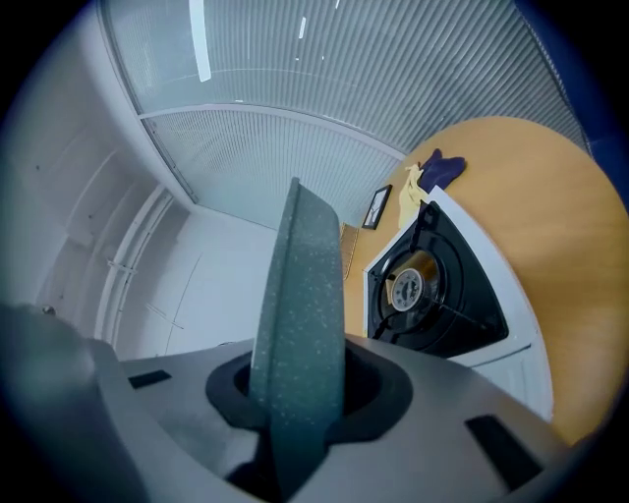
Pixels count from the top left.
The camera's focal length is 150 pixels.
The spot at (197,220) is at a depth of 1.5 m.
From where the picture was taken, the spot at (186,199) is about 1.3 m away.
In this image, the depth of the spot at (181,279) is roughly 1.3 m.
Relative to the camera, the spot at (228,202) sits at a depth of 1.2 m.
